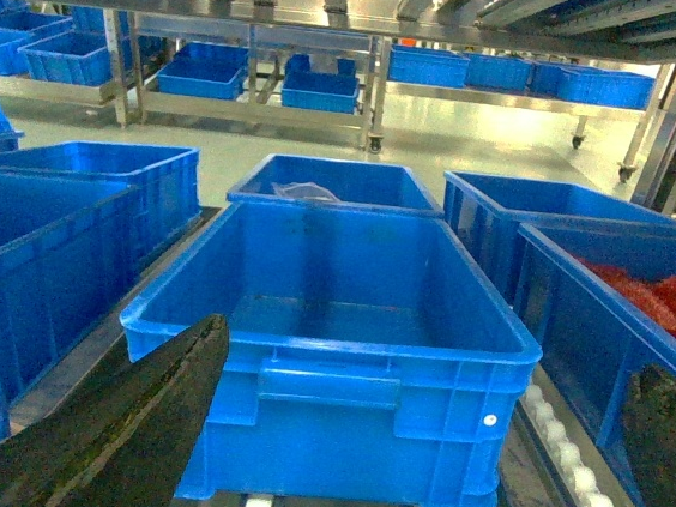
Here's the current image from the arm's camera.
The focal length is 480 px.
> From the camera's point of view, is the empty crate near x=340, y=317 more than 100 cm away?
no
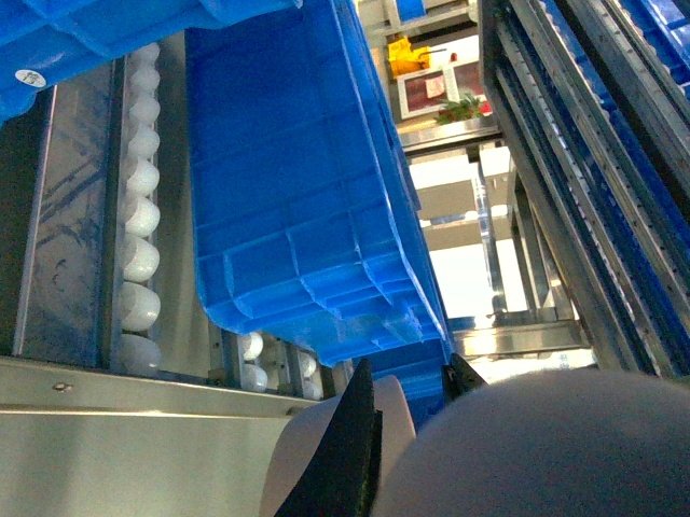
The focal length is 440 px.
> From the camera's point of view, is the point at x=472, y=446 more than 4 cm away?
yes
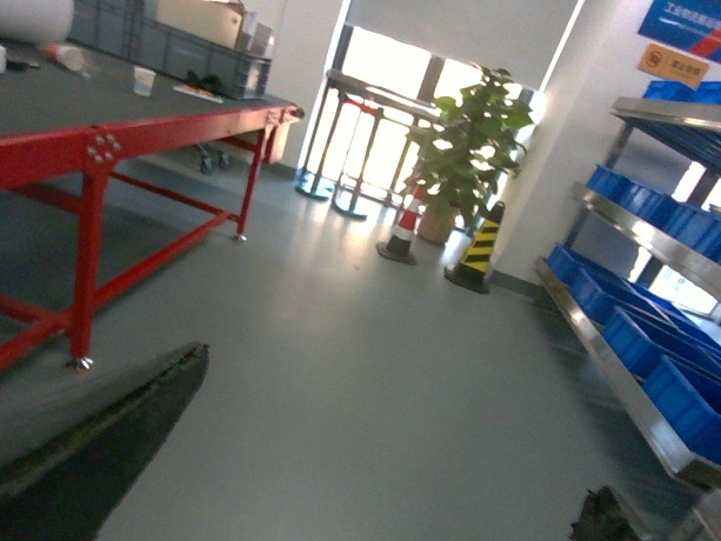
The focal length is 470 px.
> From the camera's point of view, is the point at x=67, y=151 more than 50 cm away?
yes
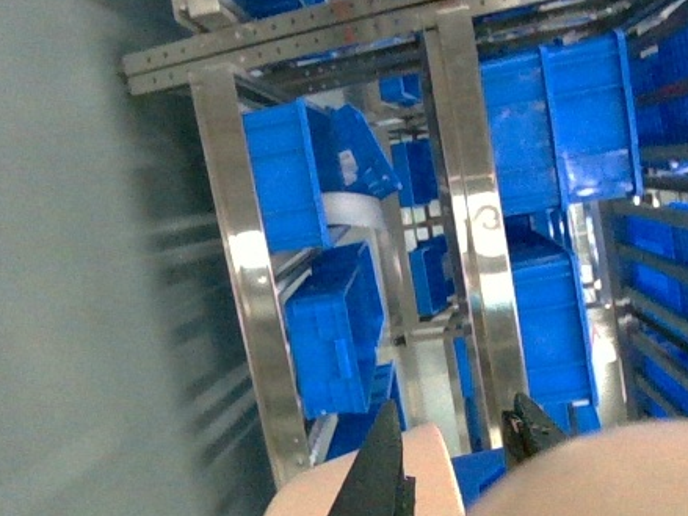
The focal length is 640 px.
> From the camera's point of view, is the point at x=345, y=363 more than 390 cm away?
no
